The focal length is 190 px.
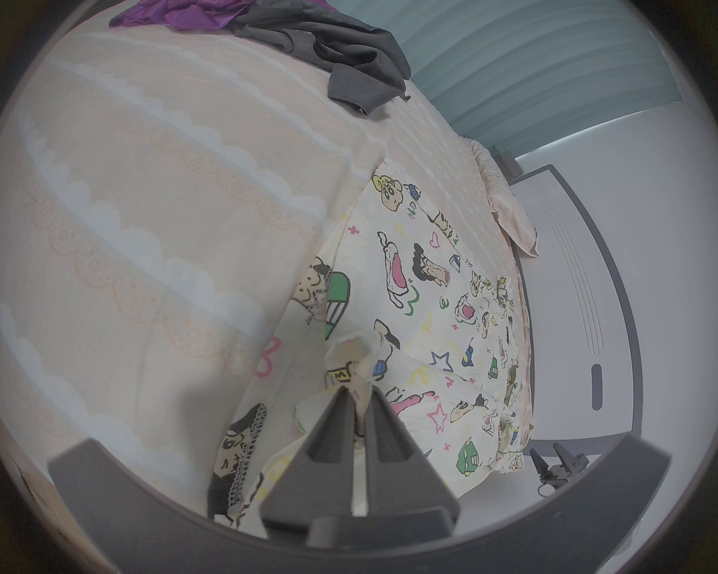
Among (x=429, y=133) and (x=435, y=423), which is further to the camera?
(x=429, y=133)

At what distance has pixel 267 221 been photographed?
0.328 feet

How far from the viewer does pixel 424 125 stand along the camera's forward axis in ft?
1.265

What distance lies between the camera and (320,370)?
0.094 m

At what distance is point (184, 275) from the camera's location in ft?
0.223

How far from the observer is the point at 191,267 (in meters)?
0.071

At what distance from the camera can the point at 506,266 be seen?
0.574m

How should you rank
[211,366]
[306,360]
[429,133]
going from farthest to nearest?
[429,133]
[306,360]
[211,366]

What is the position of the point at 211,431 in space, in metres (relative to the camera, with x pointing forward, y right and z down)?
(0.058, -0.063, 0.062)

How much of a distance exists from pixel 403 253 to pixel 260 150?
0.460ft

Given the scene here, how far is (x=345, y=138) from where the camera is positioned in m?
0.164

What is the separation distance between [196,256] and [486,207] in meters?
0.767

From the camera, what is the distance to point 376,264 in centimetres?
14.3

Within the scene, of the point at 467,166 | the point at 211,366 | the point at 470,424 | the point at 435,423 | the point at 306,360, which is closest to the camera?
the point at 211,366

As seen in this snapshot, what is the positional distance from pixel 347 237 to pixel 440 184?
270mm

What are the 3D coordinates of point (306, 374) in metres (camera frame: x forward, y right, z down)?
(0.088, -0.025, 0.043)

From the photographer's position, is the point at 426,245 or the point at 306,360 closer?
the point at 306,360

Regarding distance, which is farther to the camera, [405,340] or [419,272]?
[419,272]

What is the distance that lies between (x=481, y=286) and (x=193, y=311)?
1.154 feet

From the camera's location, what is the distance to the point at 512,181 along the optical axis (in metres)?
0.971

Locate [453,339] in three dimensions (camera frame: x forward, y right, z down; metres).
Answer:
(0.183, 0.097, 0.054)

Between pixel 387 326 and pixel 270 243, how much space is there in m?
0.089

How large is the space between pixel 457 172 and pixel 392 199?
400 mm
